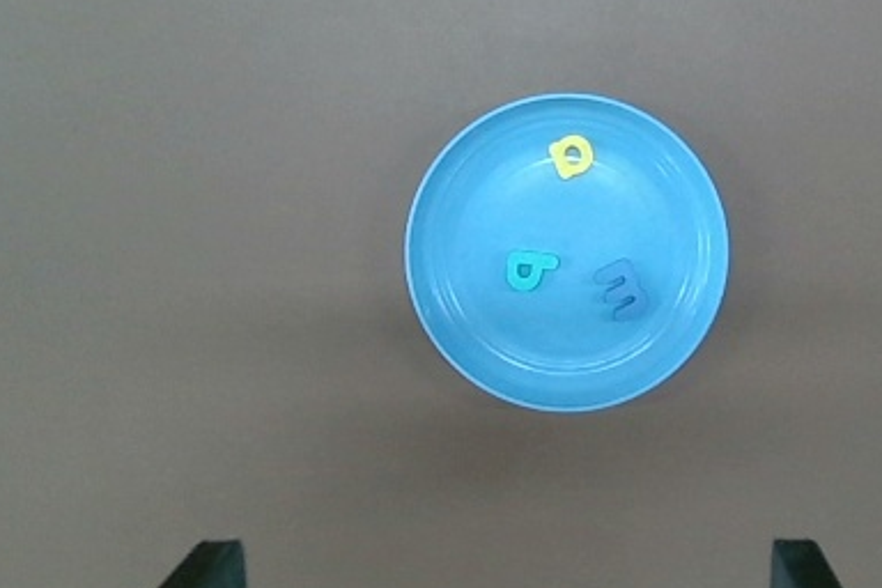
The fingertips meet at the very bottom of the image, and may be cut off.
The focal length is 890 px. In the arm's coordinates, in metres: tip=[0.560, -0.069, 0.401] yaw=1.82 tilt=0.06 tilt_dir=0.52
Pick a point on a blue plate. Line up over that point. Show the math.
Blue plate: at (568, 235)
Spot straight below the gripper: (542, 231)
Error right in the image: about 0.017 m
Error up in the image: about -0.003 m
Image right, in the arm's axes = (cos(yaw), sin(yaw)) = (cos(1.82), sin(1.82)) = (-0.247, 0.969)
Image up, in the arm's axes = (-sin(yaw), cos(yaw)) = (-0.969, -0.247)
Move = error right * image right + error up * image up = 0.017 * (-0.247, 0.969) + (-0.003) * (-0.969, -0.247) = (-0.001, 0.017) m
Target = tip + move = (0.560, -0.069) + (-0.001, 0.017) = (0.559, -0.052) m
Distance to move = sqrt((-0.001)^2 + 0.017^2) = 0.017 m
Lined up already (within 0.02 m)? 0.017 < 0.02, so yes
